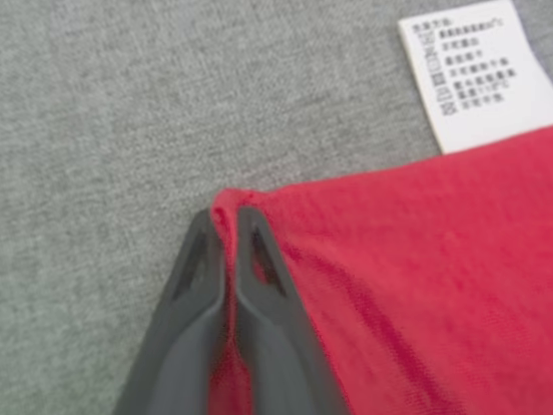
More than 0.04 metres wide: is that true of the white rectangular care label at x=482, y=74? Answer: No.
In this picture, how far from the camera is the white rectangular care label at x=482, y=74? Tell me briefly. Answer: 0.098 metres, roughly.
